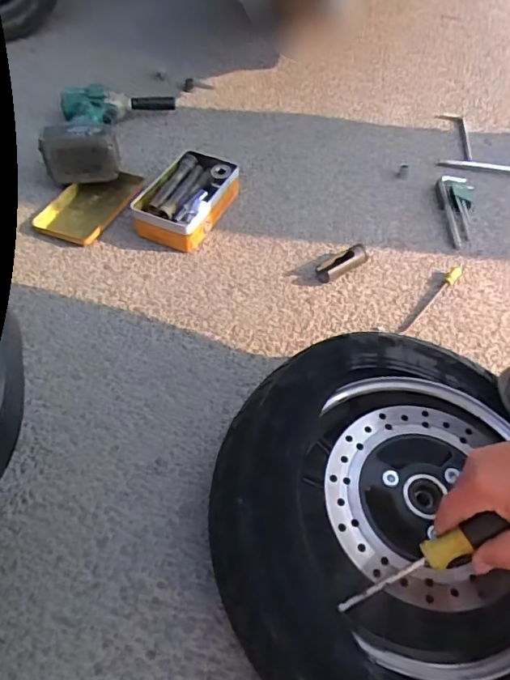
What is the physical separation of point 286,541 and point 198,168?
23.33 inches

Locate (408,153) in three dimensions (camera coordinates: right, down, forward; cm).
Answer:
(27.8, -33.8, 89.9)

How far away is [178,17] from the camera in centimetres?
101.3

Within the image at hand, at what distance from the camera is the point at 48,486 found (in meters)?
0.52

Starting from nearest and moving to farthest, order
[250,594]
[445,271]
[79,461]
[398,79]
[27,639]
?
[250,594] < [27,639] < [79,461] < [445,271] < [398,79]

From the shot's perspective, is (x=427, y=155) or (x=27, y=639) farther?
(x=427, y=155)

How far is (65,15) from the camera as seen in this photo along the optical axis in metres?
1.17

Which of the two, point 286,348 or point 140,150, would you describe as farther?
point 140,150

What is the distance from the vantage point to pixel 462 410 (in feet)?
1.72

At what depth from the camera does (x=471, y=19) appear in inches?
48.39

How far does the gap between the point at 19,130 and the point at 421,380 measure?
2.705 ft

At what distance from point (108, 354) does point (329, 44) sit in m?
0.88

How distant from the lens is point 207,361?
617 millimetres

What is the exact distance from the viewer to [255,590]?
38.8cm

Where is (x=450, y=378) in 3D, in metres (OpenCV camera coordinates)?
(0.213, 0.042, 0.540)

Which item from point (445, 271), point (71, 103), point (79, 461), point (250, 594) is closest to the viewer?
point (250, 594)

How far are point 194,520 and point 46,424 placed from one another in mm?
203

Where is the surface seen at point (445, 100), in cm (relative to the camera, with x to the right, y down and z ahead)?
(38.8, -48.6, 100.9)

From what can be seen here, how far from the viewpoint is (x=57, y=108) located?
945 mm

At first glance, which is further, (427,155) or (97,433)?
(427,155)

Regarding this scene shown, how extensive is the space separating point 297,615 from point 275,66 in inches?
40.88

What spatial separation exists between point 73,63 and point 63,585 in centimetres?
104.8

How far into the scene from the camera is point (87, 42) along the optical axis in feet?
3.67
